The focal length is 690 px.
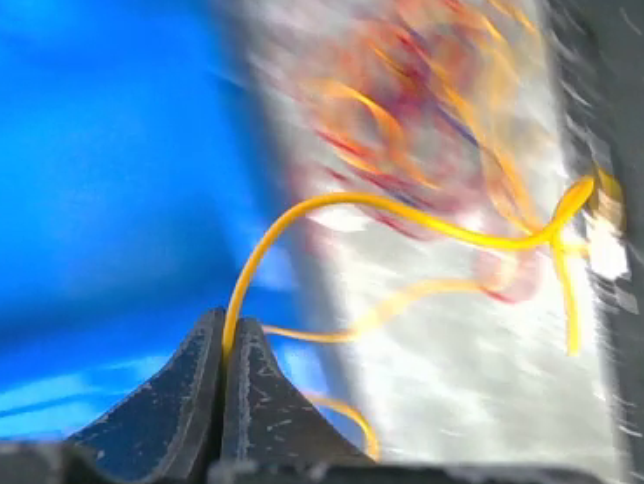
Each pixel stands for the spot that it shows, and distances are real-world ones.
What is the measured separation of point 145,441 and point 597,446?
13.02 inches

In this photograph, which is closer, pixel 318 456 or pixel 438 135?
pixel 318 456

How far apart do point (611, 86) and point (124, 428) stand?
1.005 feet

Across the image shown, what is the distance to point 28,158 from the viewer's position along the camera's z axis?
381 mm

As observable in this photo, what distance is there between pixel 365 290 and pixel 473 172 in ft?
0.267

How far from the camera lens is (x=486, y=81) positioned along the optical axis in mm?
337

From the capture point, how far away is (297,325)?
12.40 inches

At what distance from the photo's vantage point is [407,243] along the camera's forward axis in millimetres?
356

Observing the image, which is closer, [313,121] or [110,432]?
[110,432]

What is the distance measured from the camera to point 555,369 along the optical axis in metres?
0.354

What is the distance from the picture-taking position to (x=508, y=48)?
33.3cm

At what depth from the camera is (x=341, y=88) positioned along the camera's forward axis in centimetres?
34.8

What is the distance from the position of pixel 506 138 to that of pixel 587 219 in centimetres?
5.4

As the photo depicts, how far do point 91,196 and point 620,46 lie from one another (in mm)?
280

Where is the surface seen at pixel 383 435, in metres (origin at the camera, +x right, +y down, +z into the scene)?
(0.033, 0.106, 0.375)

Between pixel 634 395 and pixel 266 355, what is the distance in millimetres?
291

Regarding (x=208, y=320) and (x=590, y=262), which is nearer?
(x=208, y=320)

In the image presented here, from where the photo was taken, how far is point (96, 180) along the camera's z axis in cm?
37.7

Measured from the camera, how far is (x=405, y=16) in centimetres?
33.8

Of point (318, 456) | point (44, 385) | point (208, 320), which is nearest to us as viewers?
point (318, 456)

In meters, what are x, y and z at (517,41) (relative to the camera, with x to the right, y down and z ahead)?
(0.092, -0.095, 0.332)

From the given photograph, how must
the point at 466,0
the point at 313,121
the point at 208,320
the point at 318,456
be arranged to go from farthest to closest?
the point at 313,121 → the point at 466,0 → the point at 208,320 → the point at 318,456

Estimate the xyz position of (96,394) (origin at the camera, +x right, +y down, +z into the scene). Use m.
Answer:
(-0.093, 0.063, 0.275)
